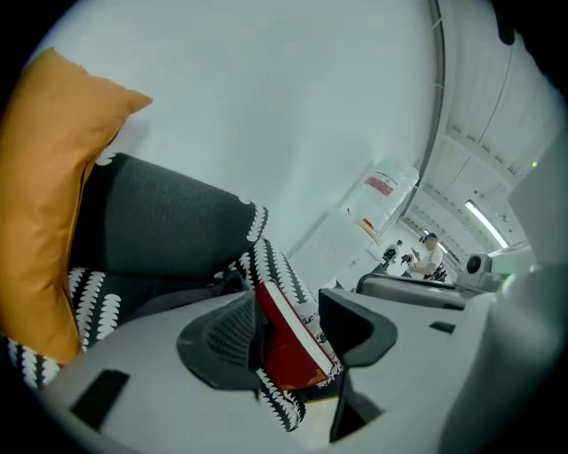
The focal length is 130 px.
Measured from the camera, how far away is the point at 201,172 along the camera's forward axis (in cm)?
33.1

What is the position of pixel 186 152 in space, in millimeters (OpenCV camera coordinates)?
(-256, -193, 276)

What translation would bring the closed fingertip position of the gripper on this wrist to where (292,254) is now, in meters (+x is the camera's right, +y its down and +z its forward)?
(0.040, 0.138, 0.765)

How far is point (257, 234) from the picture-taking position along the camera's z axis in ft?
1.63

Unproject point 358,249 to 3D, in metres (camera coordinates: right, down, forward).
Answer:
(0.394, 0.125, 0.657)

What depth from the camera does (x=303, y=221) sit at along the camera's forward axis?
0.72 m

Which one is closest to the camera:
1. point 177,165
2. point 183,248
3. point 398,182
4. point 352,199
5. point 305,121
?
point 177,165

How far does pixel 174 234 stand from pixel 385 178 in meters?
0.96

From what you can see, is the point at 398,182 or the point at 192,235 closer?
the point at 192,235

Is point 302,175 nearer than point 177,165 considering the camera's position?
No

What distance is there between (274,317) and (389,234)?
6.11m

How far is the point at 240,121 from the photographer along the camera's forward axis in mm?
300

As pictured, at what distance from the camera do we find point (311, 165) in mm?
532

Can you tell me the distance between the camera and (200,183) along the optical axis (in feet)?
1.08

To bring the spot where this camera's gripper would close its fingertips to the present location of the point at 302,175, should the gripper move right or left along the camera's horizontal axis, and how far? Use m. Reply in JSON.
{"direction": "right", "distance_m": 0.063}

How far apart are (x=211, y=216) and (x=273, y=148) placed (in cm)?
29.4

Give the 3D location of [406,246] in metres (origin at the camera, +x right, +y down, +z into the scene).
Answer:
(4.699, 0.810, 4.145)

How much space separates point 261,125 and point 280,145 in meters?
0.09

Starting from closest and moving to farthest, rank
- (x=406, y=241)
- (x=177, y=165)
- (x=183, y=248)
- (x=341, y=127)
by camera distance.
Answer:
(x=177, y=165), (x=183, y=248), (x=341, y=127), (x=406, y=241)

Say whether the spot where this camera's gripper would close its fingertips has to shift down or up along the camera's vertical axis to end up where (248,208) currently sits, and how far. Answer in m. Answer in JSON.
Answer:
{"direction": "up", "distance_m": 0.113}

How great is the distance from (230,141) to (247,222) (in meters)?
0.26

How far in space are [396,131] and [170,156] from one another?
53.06 inches

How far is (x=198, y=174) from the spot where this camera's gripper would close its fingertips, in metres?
0.39

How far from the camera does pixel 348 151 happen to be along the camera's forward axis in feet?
1.94

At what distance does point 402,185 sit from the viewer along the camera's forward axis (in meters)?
0.60

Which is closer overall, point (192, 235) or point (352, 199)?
point (192, 235)

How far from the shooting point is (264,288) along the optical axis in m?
0.33
